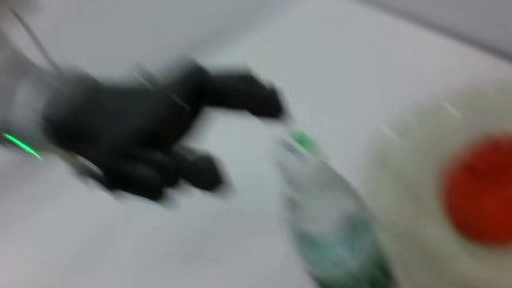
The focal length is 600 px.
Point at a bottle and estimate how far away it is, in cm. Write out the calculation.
Position in the image: (339, 258)
Opposite edges: (294, 240), (369, 211)
Size in pixels = √((369 − 294)² + (240 − 211)²) = 80 px
Physical size ≈ 5.6 cm
Depth = focal length × physical size ÷ size in pixels = 600 × 5.6 ÷ 80 = 42.0 cm
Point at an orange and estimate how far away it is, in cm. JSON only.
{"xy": [493, 187], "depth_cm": 47.1}
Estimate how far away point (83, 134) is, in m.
0.397
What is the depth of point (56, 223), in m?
0.768
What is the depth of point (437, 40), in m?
0.744
